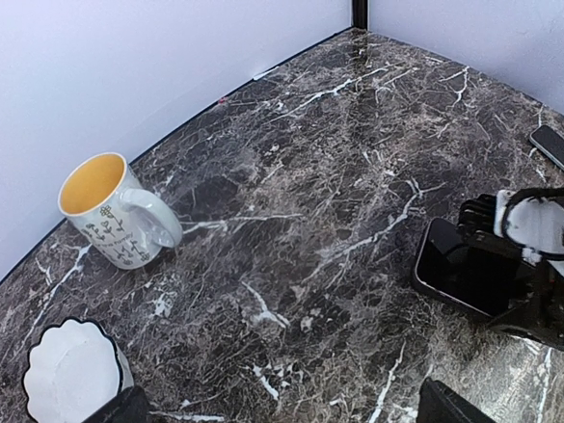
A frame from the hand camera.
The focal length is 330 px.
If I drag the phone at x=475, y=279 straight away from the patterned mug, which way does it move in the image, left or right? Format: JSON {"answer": "right"}
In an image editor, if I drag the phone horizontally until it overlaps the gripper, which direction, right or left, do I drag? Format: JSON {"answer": "left"}
